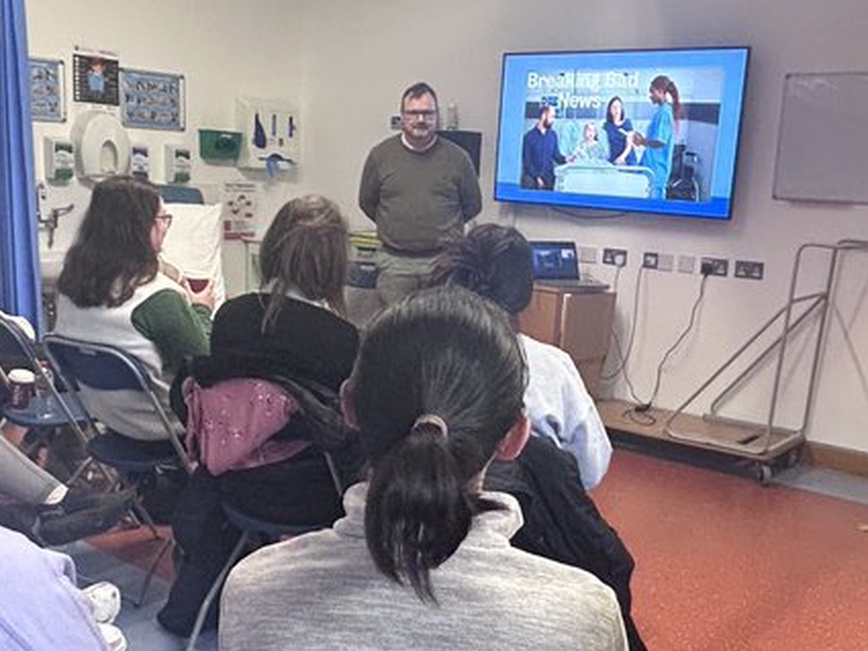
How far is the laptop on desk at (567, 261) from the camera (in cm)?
518.4
